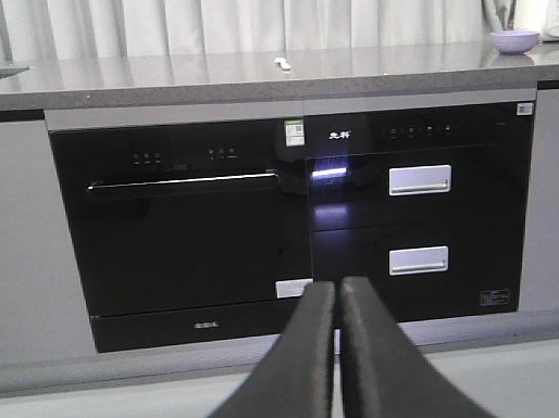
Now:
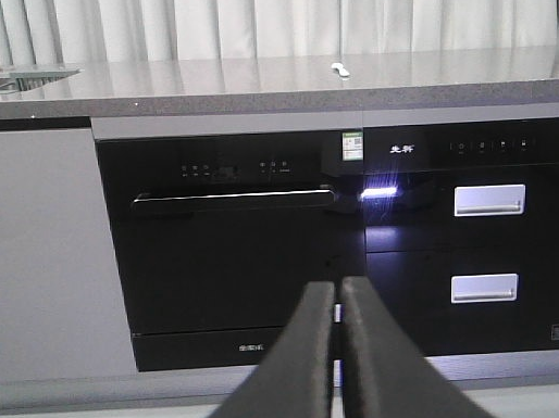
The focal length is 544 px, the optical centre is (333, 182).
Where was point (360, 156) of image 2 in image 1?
[302, 142]
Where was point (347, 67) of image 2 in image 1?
[290, 62]
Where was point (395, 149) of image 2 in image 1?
[333, 135]
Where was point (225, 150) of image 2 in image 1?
[175, 139]
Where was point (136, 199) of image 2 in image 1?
[91, 186]
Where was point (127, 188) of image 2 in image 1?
[81, 176]
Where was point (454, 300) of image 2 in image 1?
[392, 272]
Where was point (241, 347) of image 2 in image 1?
[197, 325]
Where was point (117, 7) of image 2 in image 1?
[66, 6]
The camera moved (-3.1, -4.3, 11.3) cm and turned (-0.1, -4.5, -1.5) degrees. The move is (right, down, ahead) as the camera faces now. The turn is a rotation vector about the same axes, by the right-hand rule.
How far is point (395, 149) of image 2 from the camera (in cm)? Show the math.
In image 1: (333, 135)
Lens distortion: small
Corrected for the turn = (333, 135) rotated by (0.1, 4.5, 1.5) degrees = (377, 134)
Disparity in x = 377 − 395 = -18 px
Pixels from centre = 377 − 333 = 44 px
Depth = (focal length × move right − pixels from centre × move ahead) / disparity = (544 × (-3.1) − 44 × 11.3) / (-18) = (-1686.4 − 497.2) / (-18) = -2183.6 / (-18) = 121.3 cm
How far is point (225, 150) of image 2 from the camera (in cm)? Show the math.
In image 1: (175, 139)
Lens distortion: small
Corrected for the turn = (175, 139) rotated by (0.1, 4.5, 1.5) degrees = (222, 135)
Disparity in y = 135 − 150 = -15 px
Pixels from centre = 135 − 182 = -47 px
Depth = (focal length × move down − pixels from centre × move ahead) / disparity = (544 × (-4.3) − (-47) × 11.3) / (-15) = (-2339.2 − (-531.1)) / (-15) = -1808.1 / (-15) = 120.5 cm
